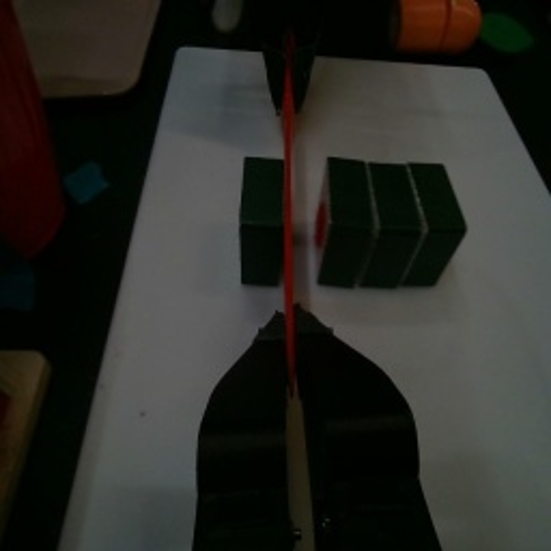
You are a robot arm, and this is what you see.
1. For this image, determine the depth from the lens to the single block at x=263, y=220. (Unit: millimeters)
139 mm.
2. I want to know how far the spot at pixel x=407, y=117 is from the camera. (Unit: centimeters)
23.6 cm.
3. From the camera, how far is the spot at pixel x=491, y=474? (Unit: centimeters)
13.4 cm.
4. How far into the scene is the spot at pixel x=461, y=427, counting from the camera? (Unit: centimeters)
14.2 cm.
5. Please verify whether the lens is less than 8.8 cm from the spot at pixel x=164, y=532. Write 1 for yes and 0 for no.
0
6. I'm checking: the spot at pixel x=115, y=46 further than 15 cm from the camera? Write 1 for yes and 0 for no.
1
